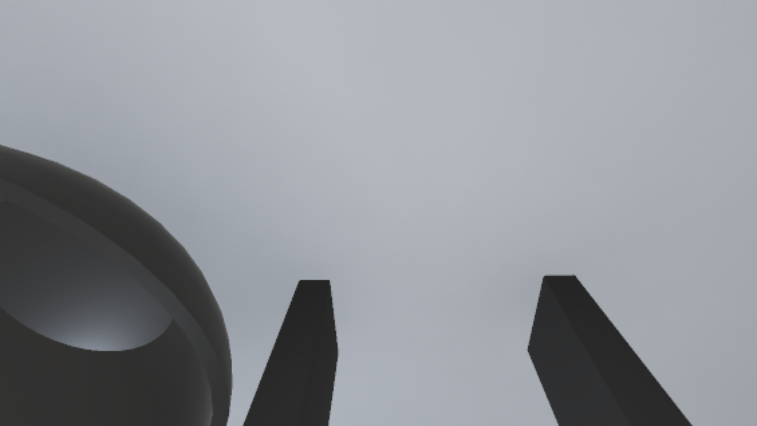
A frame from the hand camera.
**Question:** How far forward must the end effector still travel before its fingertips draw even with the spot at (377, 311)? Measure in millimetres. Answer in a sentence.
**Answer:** Measured along the approach axis, the fingertips are short of the spot at (377, 311) by 8 millimetres.

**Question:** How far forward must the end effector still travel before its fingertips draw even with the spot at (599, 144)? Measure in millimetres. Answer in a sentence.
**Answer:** Measured along the approach axis, the fingertips are short of the spot at (599, 144) by 9 millimetres.

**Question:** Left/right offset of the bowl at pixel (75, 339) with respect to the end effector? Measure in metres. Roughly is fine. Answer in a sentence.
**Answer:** With respect to the gripper tips, the lateral displacement of the bowl at pixel (75, 339) is 0.09 metres left.

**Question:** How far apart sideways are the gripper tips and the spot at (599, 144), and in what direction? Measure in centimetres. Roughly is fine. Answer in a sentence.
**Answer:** The TCP must translate sideways to align with the spot at (599, 144), by 3 centimetres right.

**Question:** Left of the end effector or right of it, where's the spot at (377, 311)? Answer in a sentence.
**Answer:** To grasp the spot at (377, 311), the jaws have to slide left.

